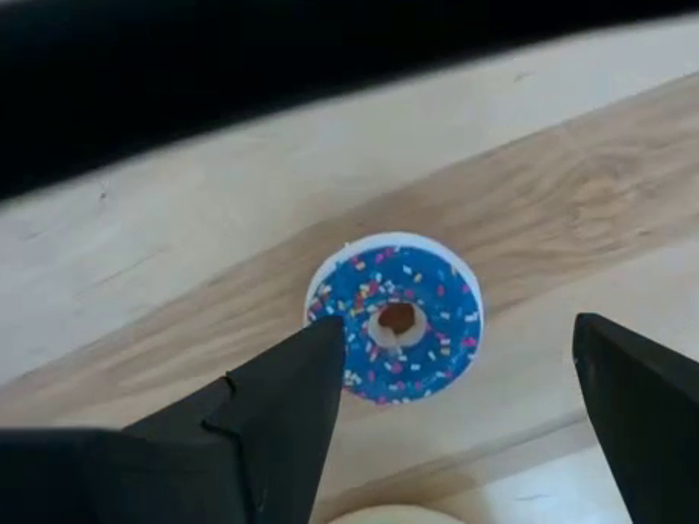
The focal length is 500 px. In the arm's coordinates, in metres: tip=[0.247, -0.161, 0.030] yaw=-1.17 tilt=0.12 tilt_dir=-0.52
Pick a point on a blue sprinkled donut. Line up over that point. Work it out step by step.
Blue sprinkled donut: at (393, 268)
Where the gripper would land: (447, 295)
Error right in the image ≈ -0.015 m
Error up in the image ≈ 0.008 m
Image right, in the arm's axes = (cos(yaw), sin(yaw)) = (cos(-1.17), sin(-1.17)) = (0.390, -0.921)
Image up, in the arm's axes = (-sin(yaw), cos(yaw)) = (0.921, 0.390)
Move = error right * image right + error up * image up = -0.015 * (0.390, -0.921) + 0.008 * (0.921, 0.390) = (0.002, 0.017) m
Goal = tip + move = (0.247, -0.161) + (0.002, 0.017) = (0.249, -0.144) m
Length of the move = sqrt(0.002^2 + 0.017^2) = 0.017 m
Lined up to begin with (within 0.02 m)? 0.017 < 0.02, so yes
